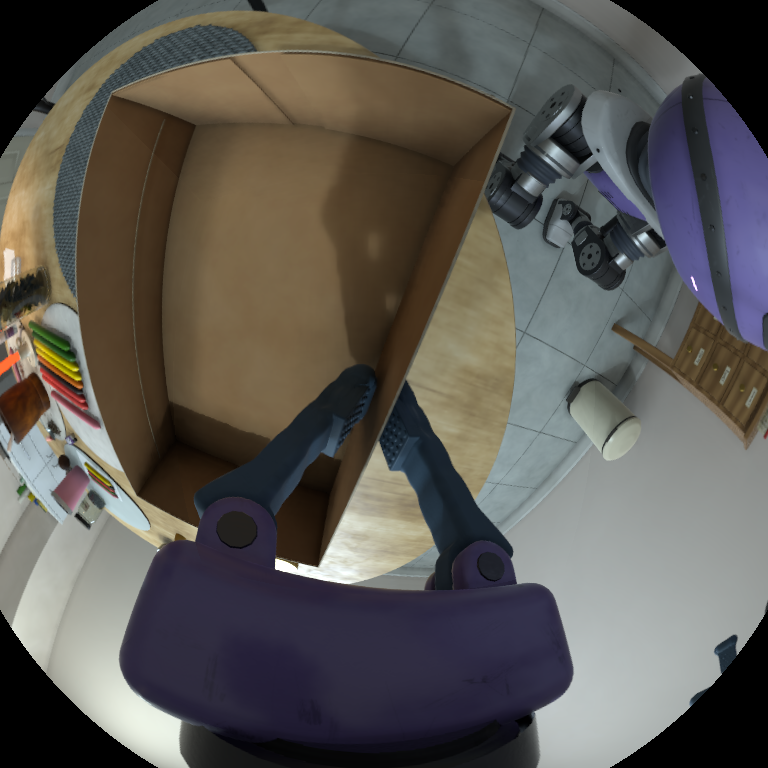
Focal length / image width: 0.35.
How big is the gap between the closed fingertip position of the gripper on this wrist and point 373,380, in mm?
17

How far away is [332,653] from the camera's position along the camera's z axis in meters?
0.024

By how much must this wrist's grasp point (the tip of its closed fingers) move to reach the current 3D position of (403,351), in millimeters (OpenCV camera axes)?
(12, -15, -46)

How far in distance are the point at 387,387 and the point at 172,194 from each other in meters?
0.166

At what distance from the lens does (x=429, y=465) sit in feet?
0.303

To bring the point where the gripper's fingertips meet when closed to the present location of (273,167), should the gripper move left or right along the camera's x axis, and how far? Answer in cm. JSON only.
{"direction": "left", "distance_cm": 5.0}

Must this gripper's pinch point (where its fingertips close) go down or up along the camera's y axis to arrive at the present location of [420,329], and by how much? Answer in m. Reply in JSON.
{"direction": "up", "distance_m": 0.020}

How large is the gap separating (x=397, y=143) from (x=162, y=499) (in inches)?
10.53

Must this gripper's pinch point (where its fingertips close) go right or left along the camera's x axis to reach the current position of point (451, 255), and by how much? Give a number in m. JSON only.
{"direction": "right", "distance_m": 0.024}

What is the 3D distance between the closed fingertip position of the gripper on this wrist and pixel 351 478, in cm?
4.4

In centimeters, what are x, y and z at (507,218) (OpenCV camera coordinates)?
(29.1, -39.0, 50.4)

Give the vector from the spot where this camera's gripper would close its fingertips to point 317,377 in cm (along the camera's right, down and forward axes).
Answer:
(-3.4, -0.8, 2.0)

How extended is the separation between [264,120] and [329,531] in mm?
233

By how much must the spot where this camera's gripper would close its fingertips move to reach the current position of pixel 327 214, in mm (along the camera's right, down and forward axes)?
(-22, -87, -25)

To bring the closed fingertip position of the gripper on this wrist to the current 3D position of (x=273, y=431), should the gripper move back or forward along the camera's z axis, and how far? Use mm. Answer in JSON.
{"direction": "forward", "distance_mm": 42}

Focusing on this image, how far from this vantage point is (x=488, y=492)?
1522 millimetres

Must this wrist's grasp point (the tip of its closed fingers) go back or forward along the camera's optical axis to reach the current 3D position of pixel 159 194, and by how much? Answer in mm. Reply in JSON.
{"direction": "back", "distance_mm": 53}

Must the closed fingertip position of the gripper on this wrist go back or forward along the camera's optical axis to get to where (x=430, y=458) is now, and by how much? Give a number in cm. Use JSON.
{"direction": "back", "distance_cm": 4.2}

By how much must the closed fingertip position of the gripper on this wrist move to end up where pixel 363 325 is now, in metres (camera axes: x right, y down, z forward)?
(-0.005, -0.035, 0.005)

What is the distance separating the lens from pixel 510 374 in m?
0.236
